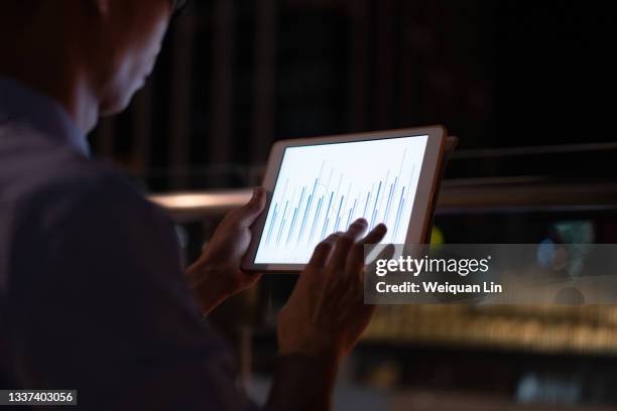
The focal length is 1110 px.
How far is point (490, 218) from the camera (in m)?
1.664
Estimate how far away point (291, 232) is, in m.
1.386
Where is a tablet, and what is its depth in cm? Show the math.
Location: (345, 192)
Opposite edges: (252, 229), (442, 152)
Span in the image = √((442 − 252)² + (229 − 152)²) = 205 px
Real span ≈ 25.3 cm
Depth = focal length × real span ÷ span in the image = 1110 × 25.3 ÷ 205 = 137.0 cm
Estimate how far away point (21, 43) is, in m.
1.024
